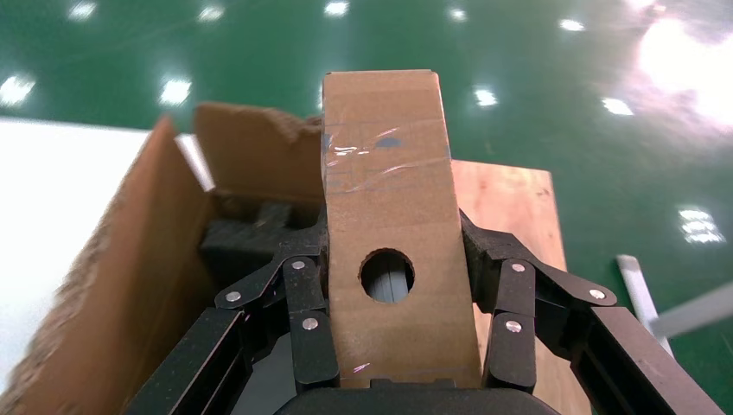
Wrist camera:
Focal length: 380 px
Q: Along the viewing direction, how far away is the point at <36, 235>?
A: It's roughly 0.488 m from the lens.
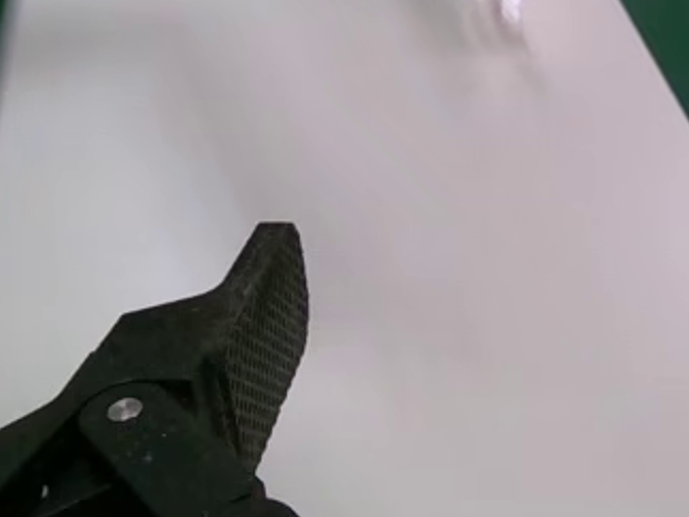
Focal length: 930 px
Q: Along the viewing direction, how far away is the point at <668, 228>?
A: It's roughly 0.630 m from the lens.
